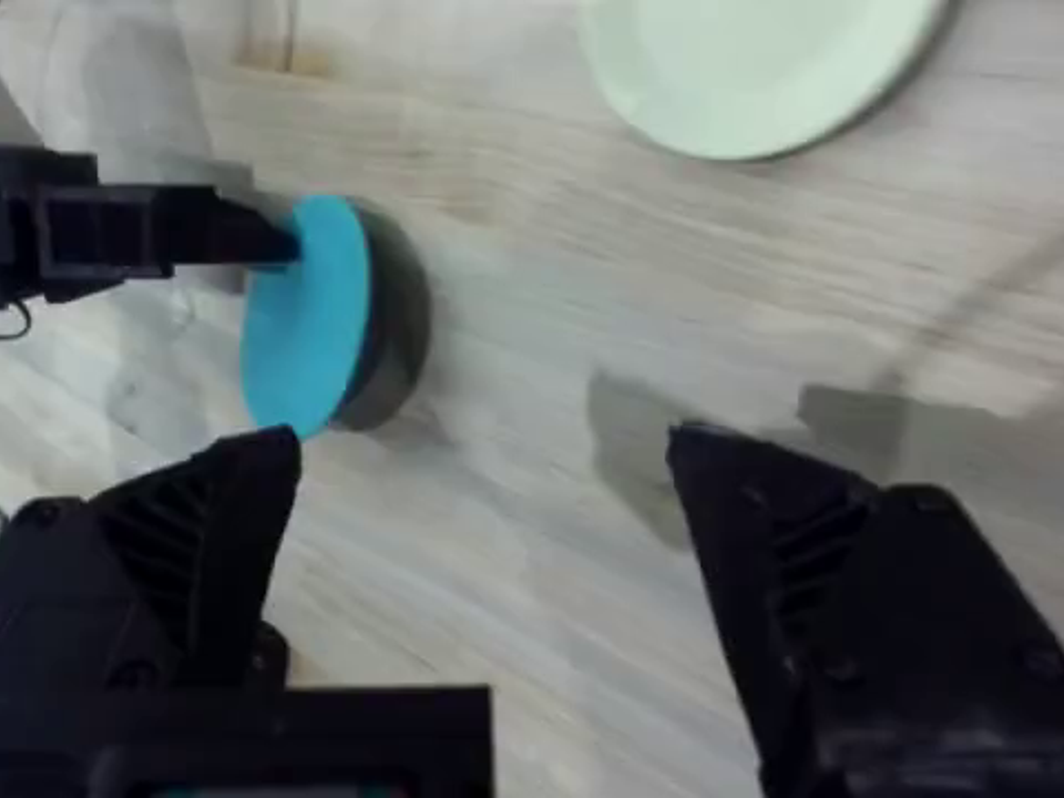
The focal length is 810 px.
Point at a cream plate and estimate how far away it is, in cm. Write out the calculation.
Position in the image: (759, 69)
Opposite edges: (595, 80), (901, 80)
Span in pixels = 901 - 595 = 306 px
True span ~ 9.7 cm
Depth = focal length * true span / span in pixels = 810 * 9.7 / 306 = 25.7 cm
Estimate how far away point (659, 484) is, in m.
0.296
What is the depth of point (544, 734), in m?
0.343
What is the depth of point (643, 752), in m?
0.315
